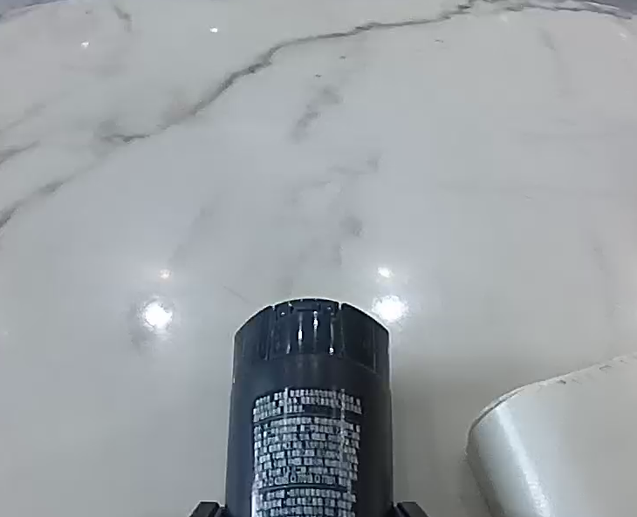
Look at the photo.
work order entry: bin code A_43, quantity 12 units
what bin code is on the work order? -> the bin code is A_43.
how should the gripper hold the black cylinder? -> grip it gently around the sides
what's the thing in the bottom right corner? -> it's a smooth off-white object with a rounded edge, only partly in view, so i can't tell exactly what it is.
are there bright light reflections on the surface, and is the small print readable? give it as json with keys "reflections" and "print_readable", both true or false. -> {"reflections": true, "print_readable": false}
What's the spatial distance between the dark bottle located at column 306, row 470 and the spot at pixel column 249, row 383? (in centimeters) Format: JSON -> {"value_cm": 2.7}
